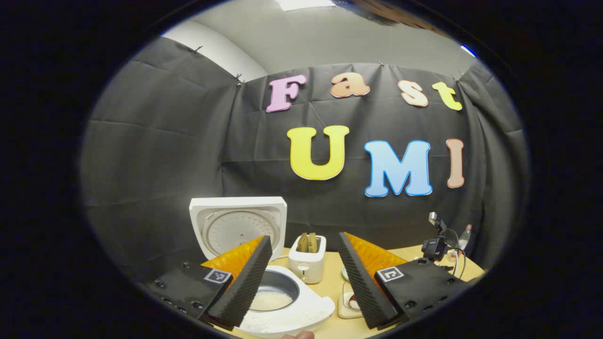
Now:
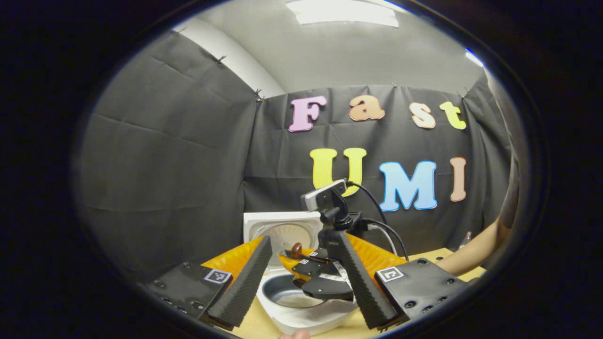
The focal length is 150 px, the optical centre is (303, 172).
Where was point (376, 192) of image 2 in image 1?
[362, 175]
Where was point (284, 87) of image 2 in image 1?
[268, 70]
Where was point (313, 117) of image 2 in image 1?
[292, 95]
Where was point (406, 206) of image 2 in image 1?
[396, 191]
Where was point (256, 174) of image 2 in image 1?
[233, 159]
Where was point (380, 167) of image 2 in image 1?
[366, 146]
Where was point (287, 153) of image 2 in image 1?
[263, 135]
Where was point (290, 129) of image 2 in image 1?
[267, 109]
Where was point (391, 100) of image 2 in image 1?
[378, 78]
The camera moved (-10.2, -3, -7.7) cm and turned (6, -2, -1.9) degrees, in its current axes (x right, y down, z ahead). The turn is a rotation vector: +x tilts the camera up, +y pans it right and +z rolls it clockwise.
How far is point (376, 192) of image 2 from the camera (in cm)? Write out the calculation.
Same point in image 1: (362, 175)
Lens distortion: too large to triangulate
Depth by eye ≈ 79.2 cm
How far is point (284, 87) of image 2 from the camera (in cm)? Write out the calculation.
Same point in image 1: (268, 70)
Lens distortion: too large to triangulate
Depth by eye ≈ 243.3 cm
